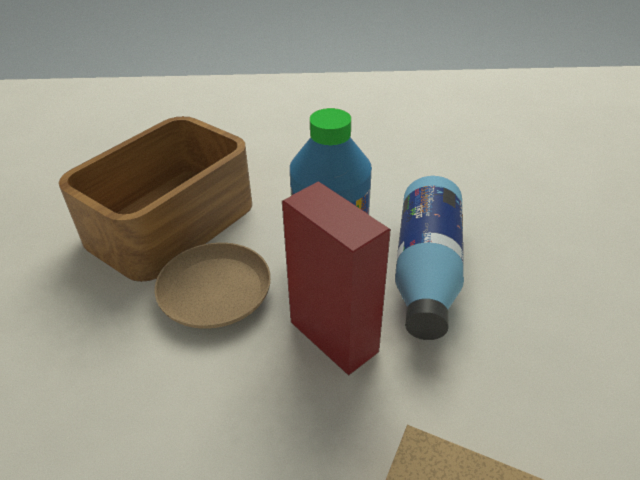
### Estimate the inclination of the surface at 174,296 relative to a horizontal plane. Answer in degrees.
1

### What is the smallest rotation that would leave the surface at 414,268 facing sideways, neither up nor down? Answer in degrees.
50

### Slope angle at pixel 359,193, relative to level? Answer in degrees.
90

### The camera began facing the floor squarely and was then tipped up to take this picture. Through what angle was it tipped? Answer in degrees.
49

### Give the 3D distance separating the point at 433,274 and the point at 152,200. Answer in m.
0.286

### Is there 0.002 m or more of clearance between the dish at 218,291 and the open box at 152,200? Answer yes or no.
Yes.

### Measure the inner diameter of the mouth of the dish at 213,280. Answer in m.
0.089

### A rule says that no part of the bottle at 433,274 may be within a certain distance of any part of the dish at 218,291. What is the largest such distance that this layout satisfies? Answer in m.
0.098

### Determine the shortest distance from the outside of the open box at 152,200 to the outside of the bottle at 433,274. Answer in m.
0.144

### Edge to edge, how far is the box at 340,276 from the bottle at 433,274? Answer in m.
0.018

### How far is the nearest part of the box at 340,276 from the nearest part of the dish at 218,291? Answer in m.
0.025

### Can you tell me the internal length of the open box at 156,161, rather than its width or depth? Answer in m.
0.131

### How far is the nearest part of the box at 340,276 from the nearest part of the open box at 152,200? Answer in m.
0.120

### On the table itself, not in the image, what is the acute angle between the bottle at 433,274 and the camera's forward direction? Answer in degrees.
11

